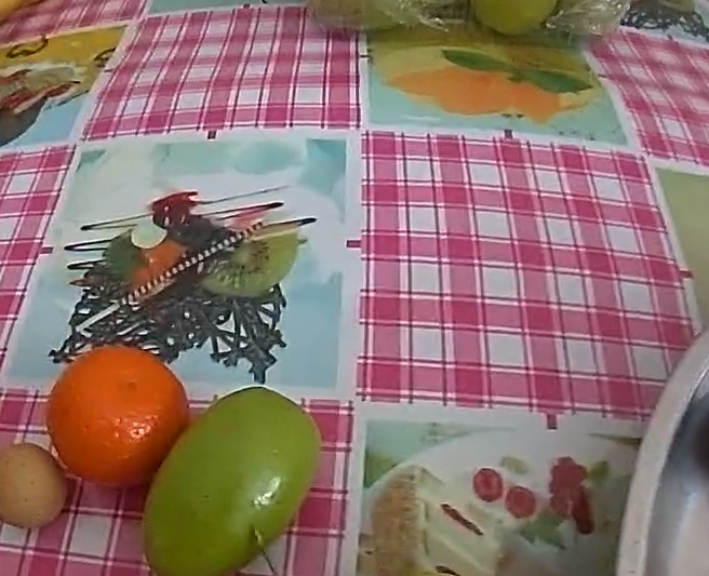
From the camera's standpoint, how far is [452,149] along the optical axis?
26.8 centimetres

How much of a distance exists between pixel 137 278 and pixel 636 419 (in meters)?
0.176

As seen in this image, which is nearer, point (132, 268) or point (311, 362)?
point (311, 362)

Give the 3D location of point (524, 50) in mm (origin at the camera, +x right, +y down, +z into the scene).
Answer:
(91, -124, 320)

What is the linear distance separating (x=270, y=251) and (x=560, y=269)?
10.3cm

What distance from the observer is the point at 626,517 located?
5.72 inches

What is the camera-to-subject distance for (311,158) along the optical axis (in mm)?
265

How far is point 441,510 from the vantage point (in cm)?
17.8

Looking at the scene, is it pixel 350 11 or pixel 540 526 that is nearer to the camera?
pixel 540 526

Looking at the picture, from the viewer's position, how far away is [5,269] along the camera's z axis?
0.235 metres

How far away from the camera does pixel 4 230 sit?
24.8cm

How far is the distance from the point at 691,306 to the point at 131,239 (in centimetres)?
21.0

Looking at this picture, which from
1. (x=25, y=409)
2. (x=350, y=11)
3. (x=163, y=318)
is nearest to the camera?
(x=25, y=409)

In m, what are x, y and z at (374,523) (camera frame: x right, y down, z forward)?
(0.007, 0.064, 0.176)

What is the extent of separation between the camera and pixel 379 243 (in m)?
0.237

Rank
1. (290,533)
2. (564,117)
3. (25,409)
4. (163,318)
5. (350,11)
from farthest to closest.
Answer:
(350,11) → (564,117) → (163,318) → (25,409) → (290,533)

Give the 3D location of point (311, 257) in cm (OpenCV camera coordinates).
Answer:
(-1.5, -1.1, 23.3)

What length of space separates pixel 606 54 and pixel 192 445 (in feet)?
0.974

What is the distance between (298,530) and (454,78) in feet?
0.706

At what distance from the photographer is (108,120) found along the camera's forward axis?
0.939 feet

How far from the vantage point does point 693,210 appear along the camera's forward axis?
0.254 meters

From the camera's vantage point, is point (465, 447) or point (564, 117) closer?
point (465, 447)

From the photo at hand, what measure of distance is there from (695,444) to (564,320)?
0.062 metres
